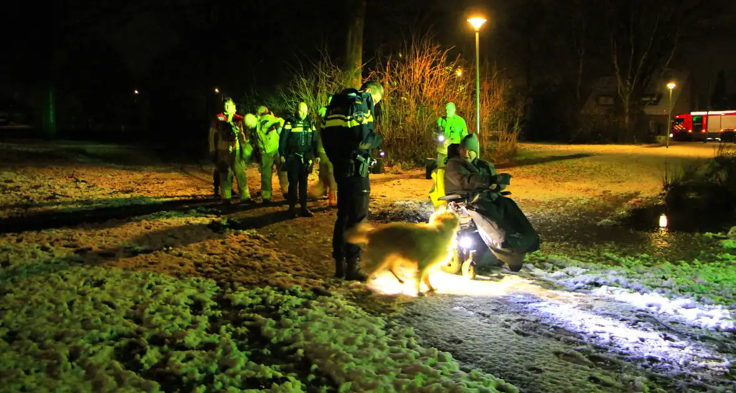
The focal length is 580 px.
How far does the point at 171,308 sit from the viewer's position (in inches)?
201

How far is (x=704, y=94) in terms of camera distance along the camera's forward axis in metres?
67.6

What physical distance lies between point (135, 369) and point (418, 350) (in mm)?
1991

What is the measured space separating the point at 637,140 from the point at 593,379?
132 feet

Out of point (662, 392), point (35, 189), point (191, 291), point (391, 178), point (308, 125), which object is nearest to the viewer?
point (662, 392)

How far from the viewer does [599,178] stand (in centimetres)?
1638

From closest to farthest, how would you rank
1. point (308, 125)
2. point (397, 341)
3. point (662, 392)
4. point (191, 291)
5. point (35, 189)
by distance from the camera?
point (662, 392) < point (397, 341) < point (191, 291) < point (308, 125) < point (35, 189)

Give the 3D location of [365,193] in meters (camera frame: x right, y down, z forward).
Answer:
(-0.02, -0.03, 6.29)

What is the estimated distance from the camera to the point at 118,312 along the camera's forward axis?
4922 mm

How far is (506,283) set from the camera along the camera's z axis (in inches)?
245

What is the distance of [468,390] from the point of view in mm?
3648

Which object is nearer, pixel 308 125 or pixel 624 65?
pixel 308 125

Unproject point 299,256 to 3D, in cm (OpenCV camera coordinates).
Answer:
(-87, 76, 739)

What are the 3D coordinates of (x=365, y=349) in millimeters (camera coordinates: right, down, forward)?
(-16, 1132, 4266)

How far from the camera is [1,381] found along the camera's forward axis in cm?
358

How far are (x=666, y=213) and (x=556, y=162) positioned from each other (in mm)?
10422

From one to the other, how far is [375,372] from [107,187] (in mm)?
11836

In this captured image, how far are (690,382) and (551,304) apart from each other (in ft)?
5.46

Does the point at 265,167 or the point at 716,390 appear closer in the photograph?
the point at 716,390

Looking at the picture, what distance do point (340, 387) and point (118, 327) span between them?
2.01 m

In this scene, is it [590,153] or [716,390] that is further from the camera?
[590,153]

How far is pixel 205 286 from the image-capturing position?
5.87 metres

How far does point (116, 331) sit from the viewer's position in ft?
14.8
